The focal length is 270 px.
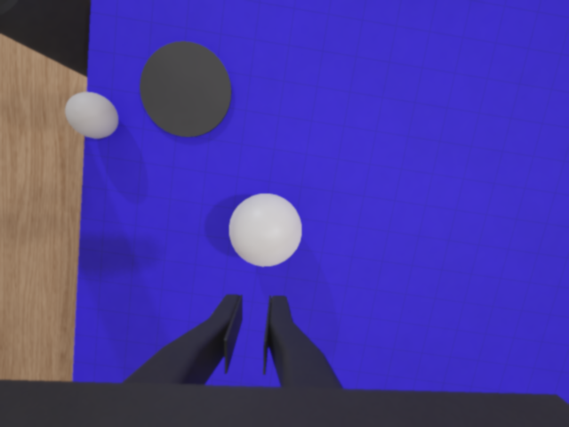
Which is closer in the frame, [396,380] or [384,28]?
[384,28]

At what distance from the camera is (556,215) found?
0.288m

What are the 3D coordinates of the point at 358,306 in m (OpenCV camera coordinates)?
(0.082, 0.103, 0.300)

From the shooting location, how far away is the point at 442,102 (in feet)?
0.889

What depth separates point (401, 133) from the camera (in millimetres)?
275

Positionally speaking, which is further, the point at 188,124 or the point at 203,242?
the point at 203,242

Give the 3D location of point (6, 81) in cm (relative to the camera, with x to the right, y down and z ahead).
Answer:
(-92.3, -43.9, 90.2)

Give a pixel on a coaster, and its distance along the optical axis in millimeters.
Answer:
(185,89), 263 millimeters

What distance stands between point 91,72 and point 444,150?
1.177ft

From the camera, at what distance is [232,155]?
0.276 metres

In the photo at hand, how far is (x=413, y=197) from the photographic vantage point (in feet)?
0.931

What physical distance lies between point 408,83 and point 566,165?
7.37 inches

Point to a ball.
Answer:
[265, 229]

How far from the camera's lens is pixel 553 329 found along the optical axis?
30.6 centimetres

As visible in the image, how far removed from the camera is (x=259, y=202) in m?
0.230

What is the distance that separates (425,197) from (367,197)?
0.061 meters

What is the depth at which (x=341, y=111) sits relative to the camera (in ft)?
0.890

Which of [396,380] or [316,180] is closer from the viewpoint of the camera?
[316,180]

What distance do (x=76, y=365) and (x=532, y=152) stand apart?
0.542m
